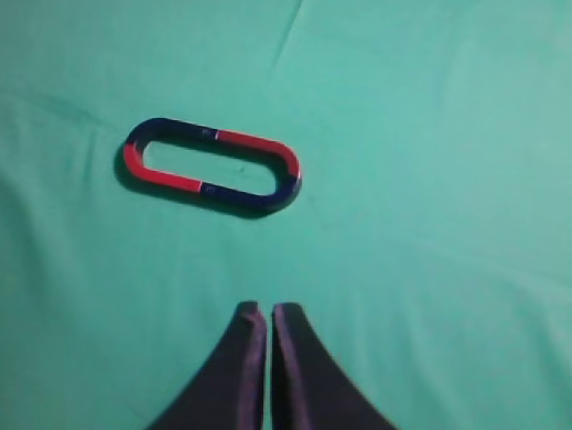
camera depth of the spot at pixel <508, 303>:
43cm.
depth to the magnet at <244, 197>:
47cm.
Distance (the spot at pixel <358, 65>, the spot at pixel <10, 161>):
35cm.
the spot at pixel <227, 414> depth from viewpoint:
7cm.
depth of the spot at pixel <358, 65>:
50cm.
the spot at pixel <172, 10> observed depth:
55cm.
